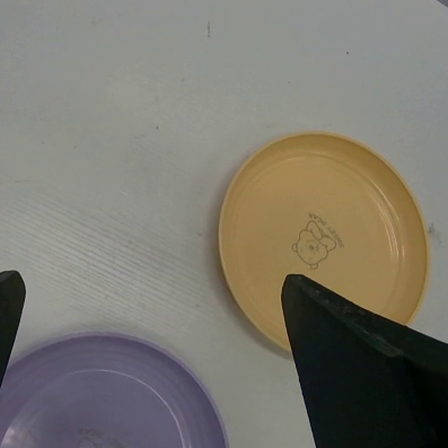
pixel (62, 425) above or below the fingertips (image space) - Below.
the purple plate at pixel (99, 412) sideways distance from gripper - 5 cm left.
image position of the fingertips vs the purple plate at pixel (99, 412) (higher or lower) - Higher.
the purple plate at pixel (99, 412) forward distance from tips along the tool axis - 2 cm.
